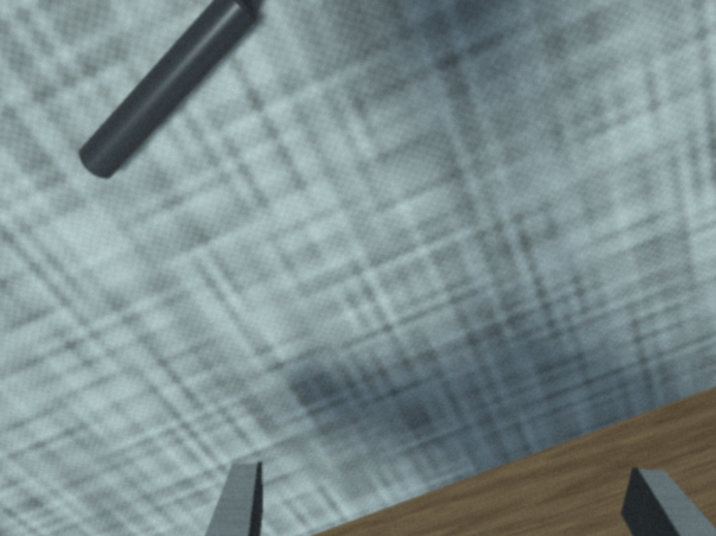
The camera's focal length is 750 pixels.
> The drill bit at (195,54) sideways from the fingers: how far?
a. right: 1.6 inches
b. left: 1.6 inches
b
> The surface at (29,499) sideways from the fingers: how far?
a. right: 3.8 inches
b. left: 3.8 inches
b
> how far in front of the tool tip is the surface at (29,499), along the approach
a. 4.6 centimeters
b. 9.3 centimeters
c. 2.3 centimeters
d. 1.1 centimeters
a
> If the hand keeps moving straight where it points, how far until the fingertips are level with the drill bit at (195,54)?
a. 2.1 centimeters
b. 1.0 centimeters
a
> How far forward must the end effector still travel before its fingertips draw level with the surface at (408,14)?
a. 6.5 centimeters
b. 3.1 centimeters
b
